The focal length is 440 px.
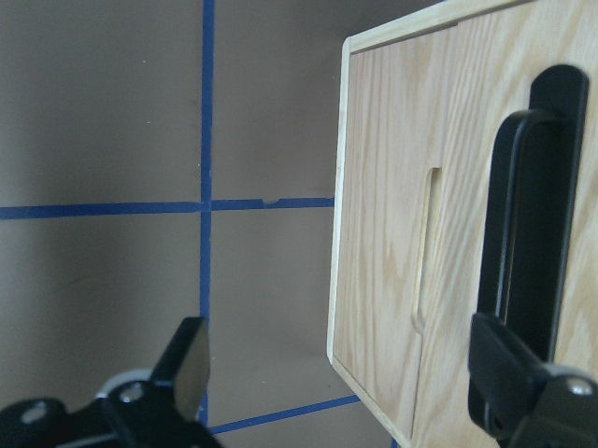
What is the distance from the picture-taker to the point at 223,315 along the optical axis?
0.43m

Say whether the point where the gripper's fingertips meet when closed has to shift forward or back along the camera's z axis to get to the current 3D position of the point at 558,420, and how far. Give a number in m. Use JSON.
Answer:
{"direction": "back", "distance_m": 0.069}

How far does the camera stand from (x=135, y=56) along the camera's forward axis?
1.152ft

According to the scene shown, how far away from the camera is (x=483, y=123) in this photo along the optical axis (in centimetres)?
25.3

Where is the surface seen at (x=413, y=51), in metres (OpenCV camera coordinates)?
(0.077, -0.124, 0.317)

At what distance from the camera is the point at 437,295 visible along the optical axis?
297mm

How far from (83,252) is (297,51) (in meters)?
0.26

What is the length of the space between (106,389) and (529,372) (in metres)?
0.39

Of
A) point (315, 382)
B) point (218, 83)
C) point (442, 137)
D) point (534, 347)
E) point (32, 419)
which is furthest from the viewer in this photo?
point (315, 382)

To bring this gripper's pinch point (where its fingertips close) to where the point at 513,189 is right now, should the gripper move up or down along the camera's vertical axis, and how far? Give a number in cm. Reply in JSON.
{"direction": "up", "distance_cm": 5.5}

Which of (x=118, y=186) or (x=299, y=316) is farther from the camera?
(x=299, y=316)

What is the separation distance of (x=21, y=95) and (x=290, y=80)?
0.710ft

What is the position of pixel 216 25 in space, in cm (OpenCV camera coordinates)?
(-7.6, -16.7, 36.9)

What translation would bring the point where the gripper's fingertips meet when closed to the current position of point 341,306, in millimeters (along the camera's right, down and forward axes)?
(24, 47, 287)

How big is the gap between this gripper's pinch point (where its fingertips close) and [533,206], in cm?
12.5

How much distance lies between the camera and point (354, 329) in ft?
1.38

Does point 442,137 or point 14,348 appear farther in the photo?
point 14,348

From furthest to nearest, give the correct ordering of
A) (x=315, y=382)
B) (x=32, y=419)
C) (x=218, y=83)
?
(x=315, y=382) → (x=218, y=83) → (x=32, y=419)

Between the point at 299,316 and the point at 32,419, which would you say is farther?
the point at 299,316

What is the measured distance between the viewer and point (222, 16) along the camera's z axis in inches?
14.55

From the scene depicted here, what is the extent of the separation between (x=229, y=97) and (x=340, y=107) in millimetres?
109

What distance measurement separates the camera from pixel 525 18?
0.740ft

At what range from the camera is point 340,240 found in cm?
44.2

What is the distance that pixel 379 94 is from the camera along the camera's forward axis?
1.187ft

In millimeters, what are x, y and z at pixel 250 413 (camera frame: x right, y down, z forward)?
(-60, 205, 467)

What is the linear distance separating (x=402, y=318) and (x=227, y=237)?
17.7cm
